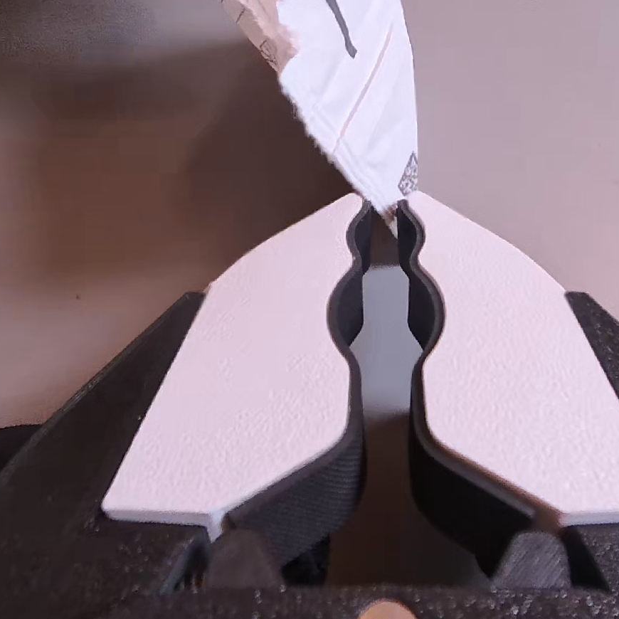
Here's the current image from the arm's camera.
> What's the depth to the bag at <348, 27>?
approximately 10.1 cm
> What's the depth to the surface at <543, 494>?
approximately 6.5 cm
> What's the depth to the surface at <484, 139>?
approximately 16.4 cm
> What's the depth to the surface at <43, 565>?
approximately 6.7 cm
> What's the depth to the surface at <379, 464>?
approximately 14.9 cm
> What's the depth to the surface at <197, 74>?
approximately 19.8 cm
